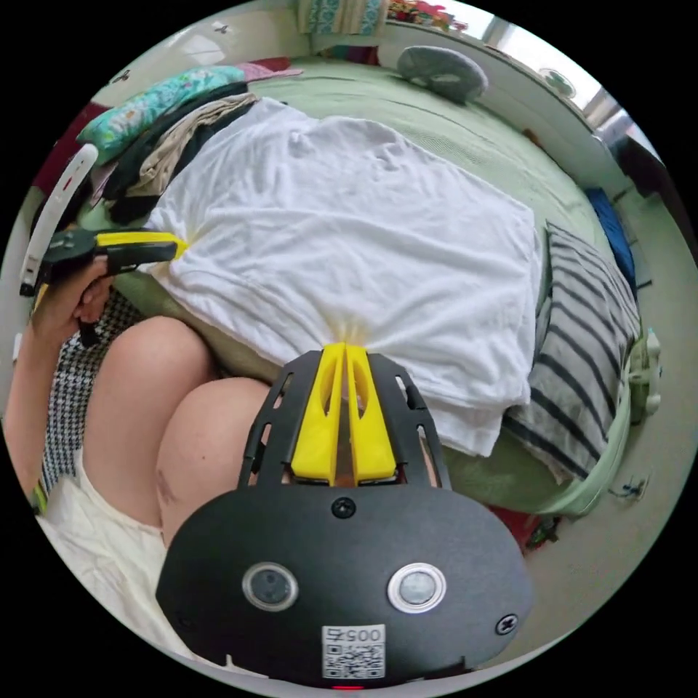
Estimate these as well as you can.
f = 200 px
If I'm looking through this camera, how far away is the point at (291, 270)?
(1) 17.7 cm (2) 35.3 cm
1
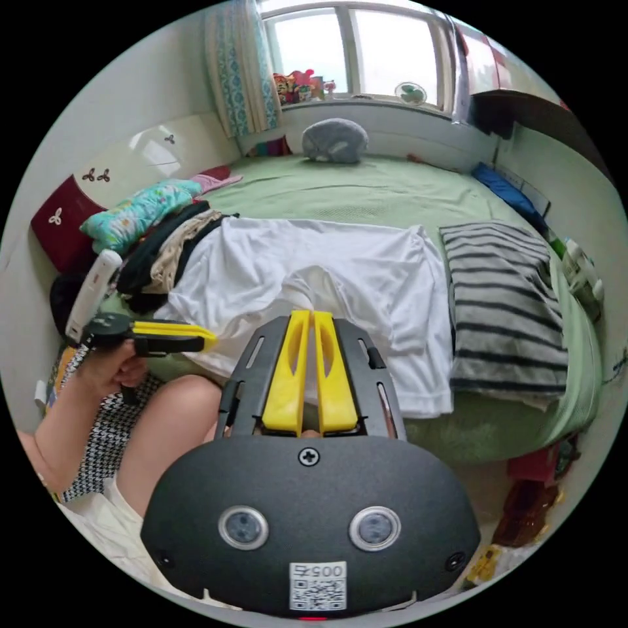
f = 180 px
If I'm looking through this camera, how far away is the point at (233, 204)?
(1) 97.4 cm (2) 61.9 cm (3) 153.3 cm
2
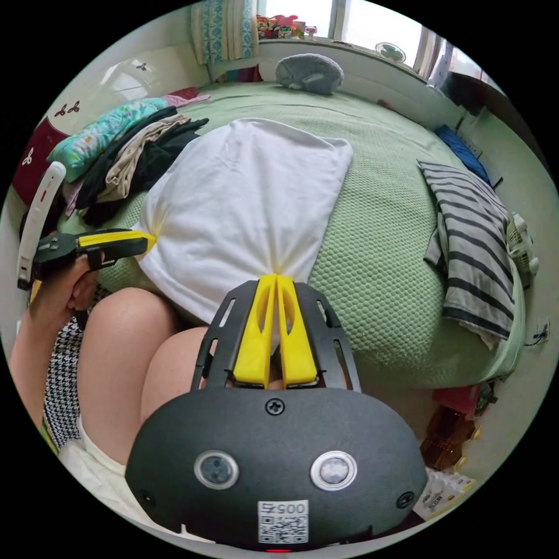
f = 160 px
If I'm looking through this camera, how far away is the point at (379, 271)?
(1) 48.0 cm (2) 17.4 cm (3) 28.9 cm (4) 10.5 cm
2
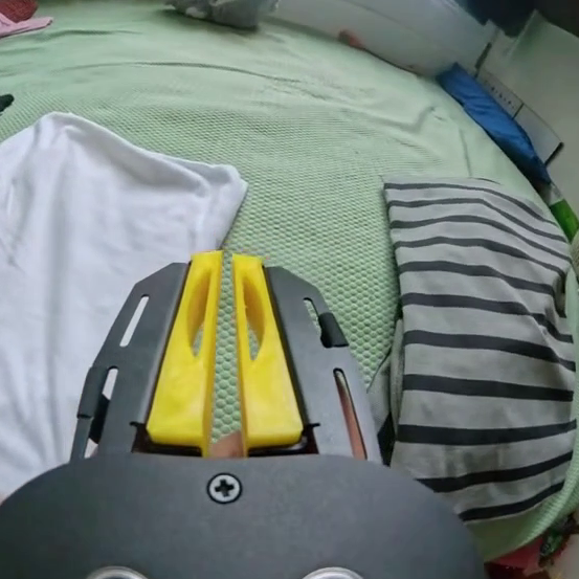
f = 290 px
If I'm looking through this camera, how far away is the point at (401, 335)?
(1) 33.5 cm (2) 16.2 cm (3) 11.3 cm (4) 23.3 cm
4
